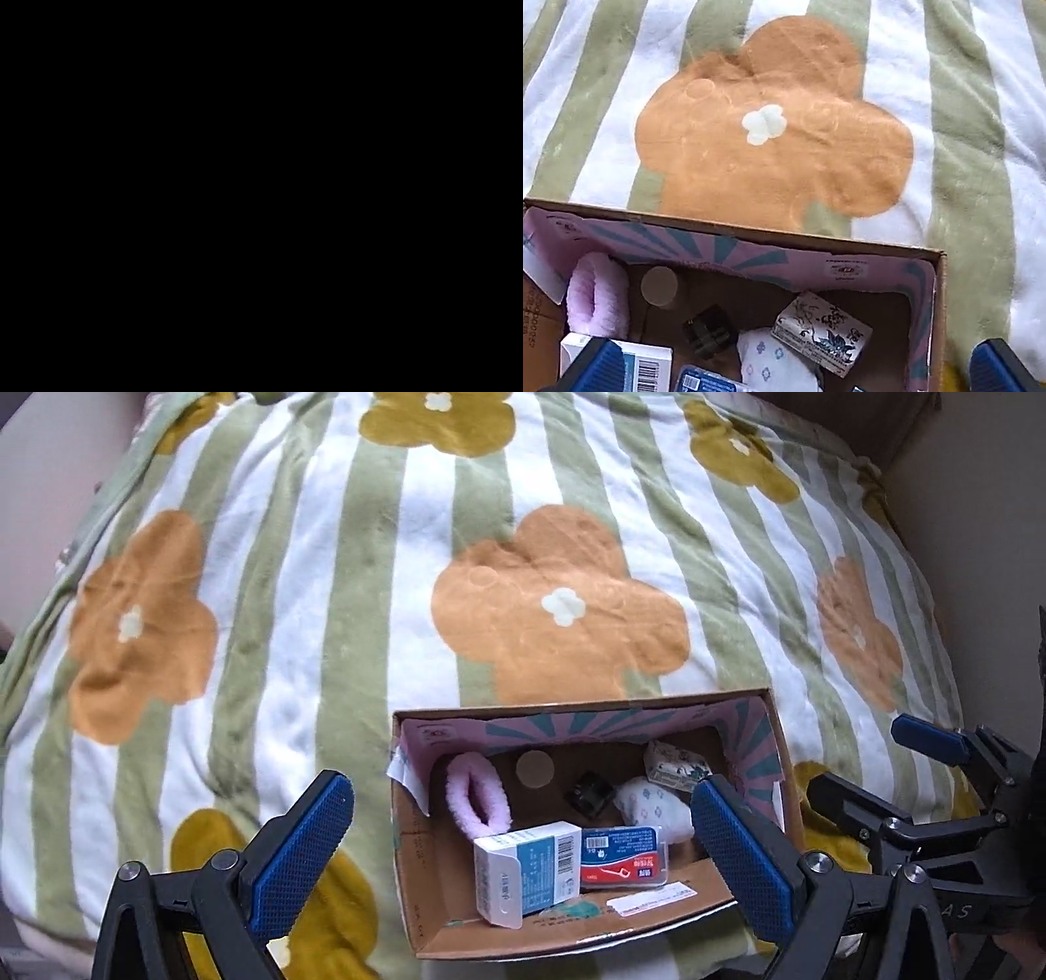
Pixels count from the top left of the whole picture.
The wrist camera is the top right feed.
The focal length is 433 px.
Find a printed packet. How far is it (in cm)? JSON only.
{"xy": [821, 330], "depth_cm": 28.5}
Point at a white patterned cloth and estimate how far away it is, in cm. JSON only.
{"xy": [783, 372], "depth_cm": 28.1}
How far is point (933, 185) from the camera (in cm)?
34.1
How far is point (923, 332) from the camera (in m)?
0.25
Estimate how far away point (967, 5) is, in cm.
42.6
